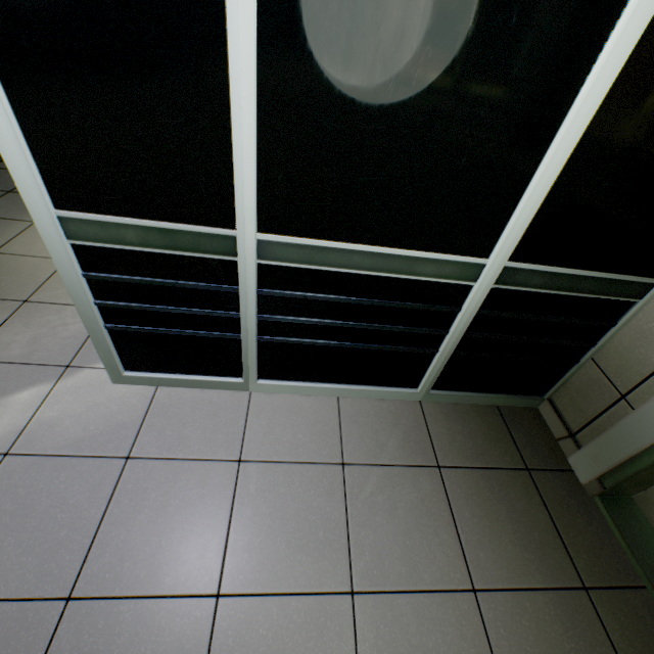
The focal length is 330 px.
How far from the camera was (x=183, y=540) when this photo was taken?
1301 millimetres

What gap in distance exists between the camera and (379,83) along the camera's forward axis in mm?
929

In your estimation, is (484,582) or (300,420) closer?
(484,582)

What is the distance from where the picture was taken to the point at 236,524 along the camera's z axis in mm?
1365

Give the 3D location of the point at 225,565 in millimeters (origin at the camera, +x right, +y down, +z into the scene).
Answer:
(-392, 920, 1261)

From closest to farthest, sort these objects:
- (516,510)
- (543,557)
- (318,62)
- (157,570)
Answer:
1. (318,62)
2. (157,570)
3. (543,557)
4. (516,510)

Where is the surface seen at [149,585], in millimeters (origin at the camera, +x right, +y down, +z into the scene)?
(-644, 938, 1188)

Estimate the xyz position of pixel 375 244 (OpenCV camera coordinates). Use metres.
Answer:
(0.19, -0.32, 1.28)

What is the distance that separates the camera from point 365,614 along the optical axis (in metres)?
1.21

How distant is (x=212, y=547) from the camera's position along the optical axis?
130 cm

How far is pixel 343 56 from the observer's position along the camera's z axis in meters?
0.89

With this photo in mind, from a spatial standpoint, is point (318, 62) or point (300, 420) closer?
point (318, 62)

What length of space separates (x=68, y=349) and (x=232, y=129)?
1.67 metres

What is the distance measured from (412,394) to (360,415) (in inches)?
13.5

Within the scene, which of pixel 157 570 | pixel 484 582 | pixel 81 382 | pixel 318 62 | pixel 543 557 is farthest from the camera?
pixel 81 382

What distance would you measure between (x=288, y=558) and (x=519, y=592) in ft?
3.13

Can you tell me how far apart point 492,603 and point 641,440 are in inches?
38.0

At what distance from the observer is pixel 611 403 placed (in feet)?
5.33

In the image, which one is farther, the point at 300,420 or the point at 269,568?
the point at 300,420

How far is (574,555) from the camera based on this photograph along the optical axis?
147 cm

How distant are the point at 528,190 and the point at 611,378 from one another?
1.14 meters

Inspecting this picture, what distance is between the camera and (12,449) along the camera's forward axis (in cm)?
145

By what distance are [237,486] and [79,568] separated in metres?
0.60
